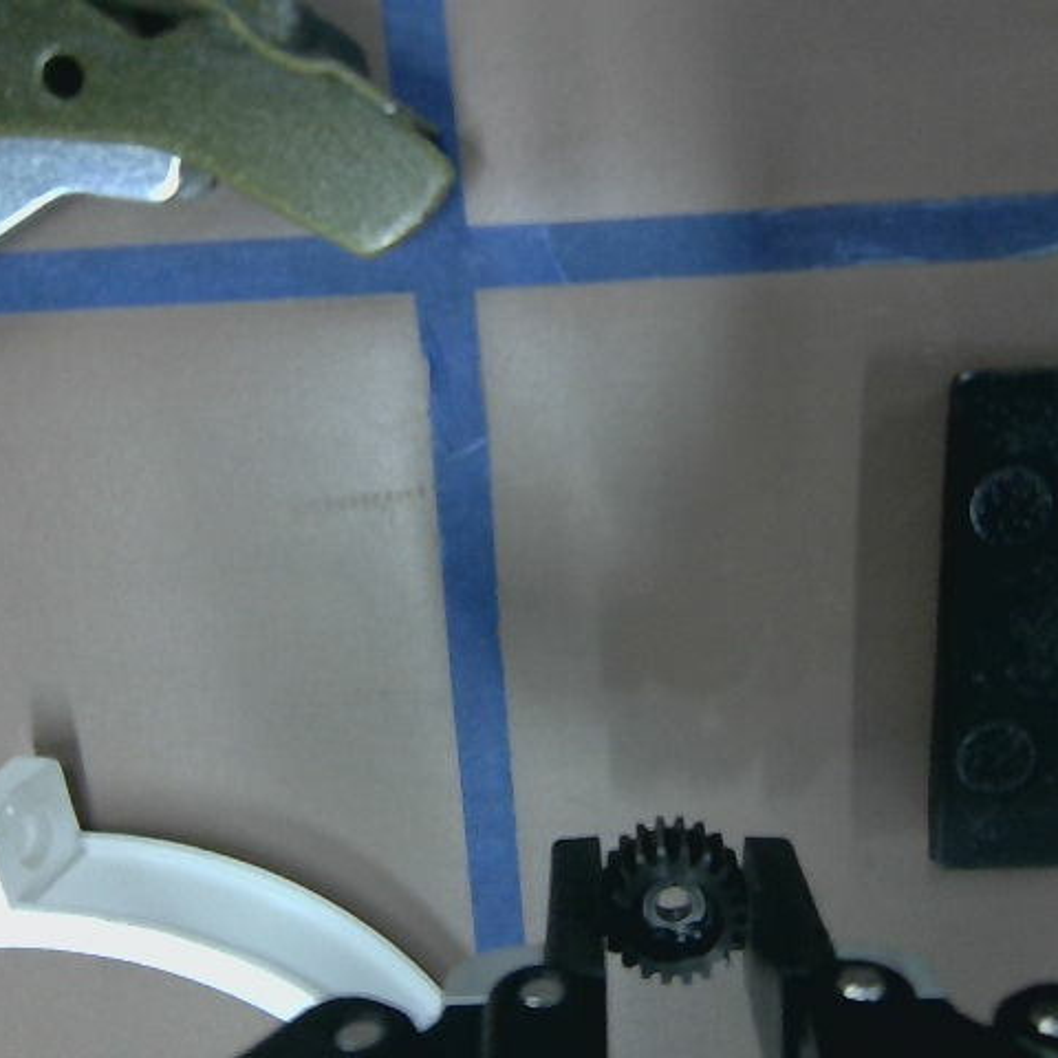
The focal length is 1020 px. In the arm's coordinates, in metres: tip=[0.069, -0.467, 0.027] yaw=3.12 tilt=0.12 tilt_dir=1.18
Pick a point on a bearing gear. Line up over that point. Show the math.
Bearing gear: at (677, 893)
Where the gripper would land: (671, 899)
Gap right in the image ≈ 0.001 m
Gap up in the image ≈ 0.003 m
Image right, in the arm's axes = (cos(yaw), sin(yaw)) = (cos(3.12), sin(3.12)) = (-1.000, 0.022)
Image up, in the arm's axes = (-sin(yaw), cos(yaw)) = (-0.022, -1.000)
Move = gap right × image right + gap up × image up = 0.001 × (-1.000, 0.022) + 0.003 × (-0.022, -1.000) = (-0.001, -0.003) m
Target = tip + move = (0.069, -0.467) + (-0.001, -0.003) = (0.068, -0.470) m
Distance to move = √((-0.001)² + (-0.003)²) = 0.003 m
Lined up before the move (within 0.02 m)? 0.003 < 0.02, so yes
